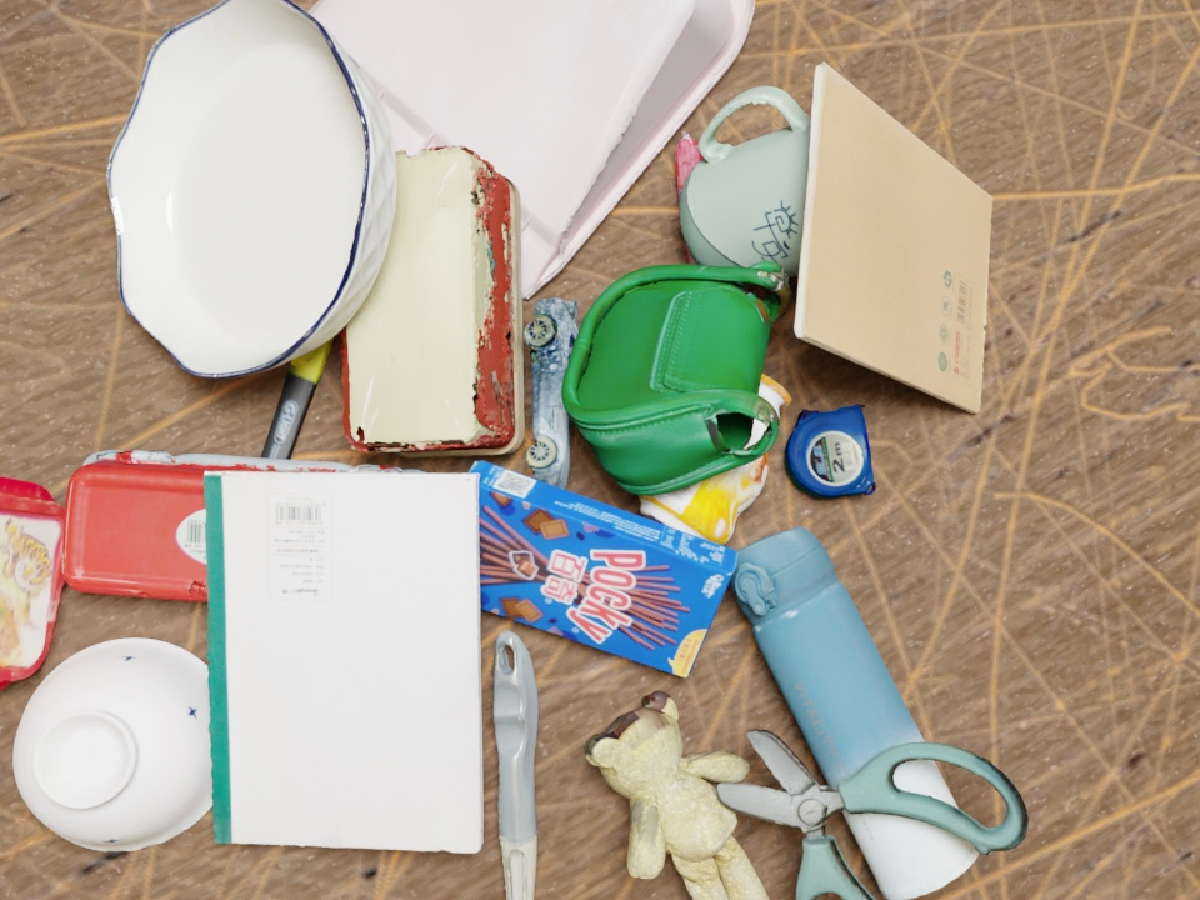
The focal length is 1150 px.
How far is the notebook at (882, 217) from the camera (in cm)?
66.7
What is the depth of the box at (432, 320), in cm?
64.8
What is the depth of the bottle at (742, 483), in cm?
68.2
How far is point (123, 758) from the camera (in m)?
0.59
